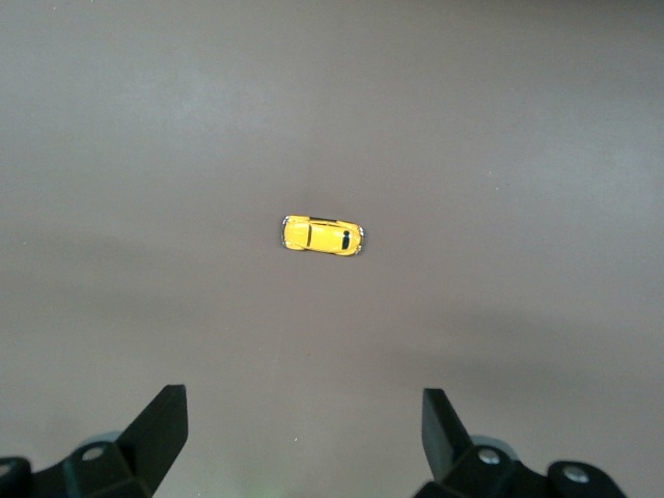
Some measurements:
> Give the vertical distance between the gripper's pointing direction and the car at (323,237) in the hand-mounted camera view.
Up by 1.3 inches.
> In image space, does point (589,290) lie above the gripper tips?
Yes.
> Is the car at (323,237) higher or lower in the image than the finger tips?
Higher.
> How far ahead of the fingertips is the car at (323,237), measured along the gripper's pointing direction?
14.9 inches.
